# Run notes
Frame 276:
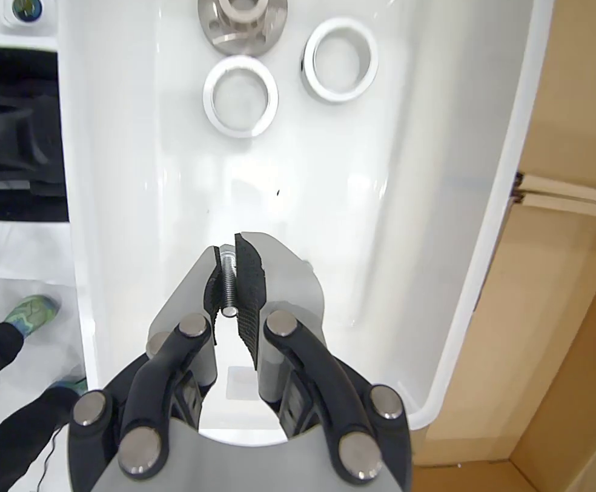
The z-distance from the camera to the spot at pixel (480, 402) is 33 centimetres.
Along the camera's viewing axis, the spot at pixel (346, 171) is 23 centimetres out.
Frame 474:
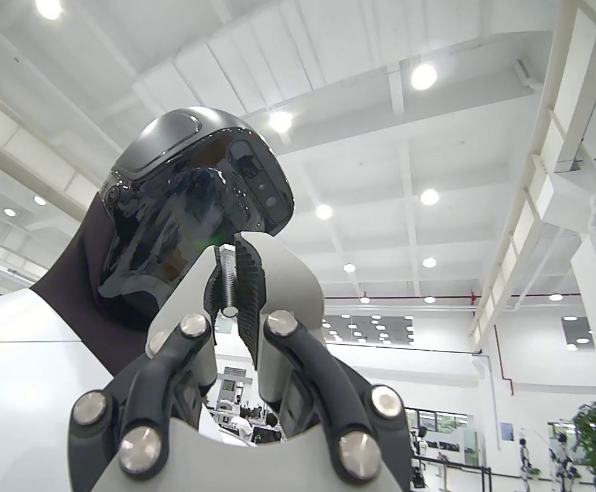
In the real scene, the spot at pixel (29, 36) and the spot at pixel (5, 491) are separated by 598 centimetres, point to point.
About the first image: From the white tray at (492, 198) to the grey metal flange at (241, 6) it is 17 centimetres.
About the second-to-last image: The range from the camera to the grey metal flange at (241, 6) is 17 centimetres.
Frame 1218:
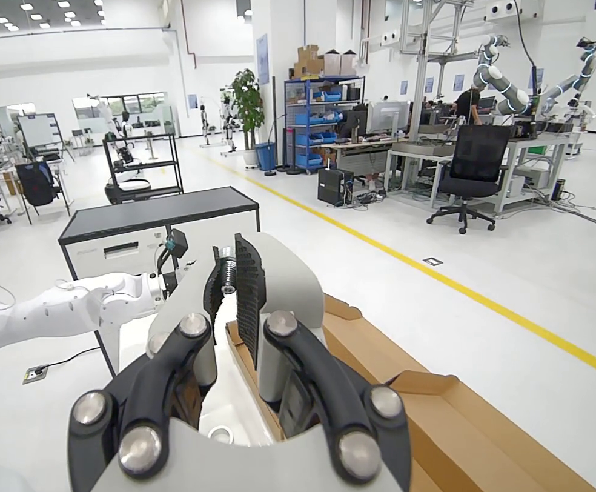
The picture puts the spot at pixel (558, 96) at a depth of 389 centimetres.
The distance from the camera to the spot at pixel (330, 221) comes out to 357 centimetres.
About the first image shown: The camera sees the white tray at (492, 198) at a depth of 15 centimetres.
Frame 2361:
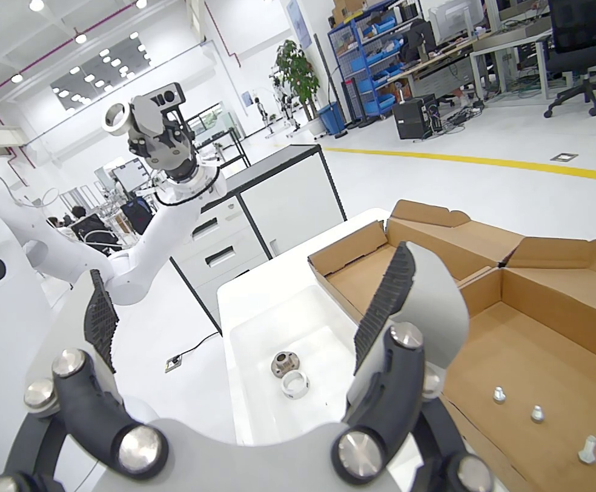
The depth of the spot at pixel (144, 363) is 205 centimetres.
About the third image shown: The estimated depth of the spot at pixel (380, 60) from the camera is 611 centimetres.
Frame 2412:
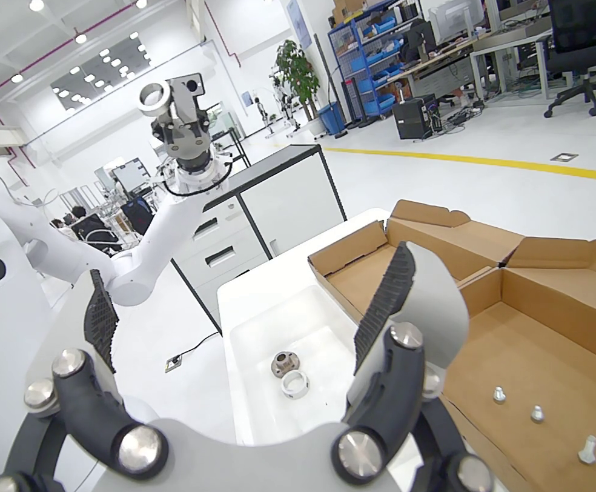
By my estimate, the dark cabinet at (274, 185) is 115 centimetres from the camera.
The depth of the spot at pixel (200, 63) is 596 centimetres.
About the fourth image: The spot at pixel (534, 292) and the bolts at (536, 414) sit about 17 centimetres from each other.
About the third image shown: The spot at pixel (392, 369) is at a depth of 71 centimetres.
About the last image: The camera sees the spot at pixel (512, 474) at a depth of 29 centimetres.
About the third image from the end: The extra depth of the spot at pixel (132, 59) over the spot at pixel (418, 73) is 142 centimetres.
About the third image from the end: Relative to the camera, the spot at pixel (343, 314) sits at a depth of 94 centimetres.
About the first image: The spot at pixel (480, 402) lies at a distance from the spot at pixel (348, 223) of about 26 centimetres.
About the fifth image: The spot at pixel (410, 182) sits 282 centimetres from the camera.
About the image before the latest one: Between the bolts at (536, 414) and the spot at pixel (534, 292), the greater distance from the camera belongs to the spot at pixel (534, 292).
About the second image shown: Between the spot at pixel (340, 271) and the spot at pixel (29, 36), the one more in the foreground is the spot at pixel (29, 36).
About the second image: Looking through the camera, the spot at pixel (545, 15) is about 328 centimetres away.
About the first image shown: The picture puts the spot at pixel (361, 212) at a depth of 24 centimetres.
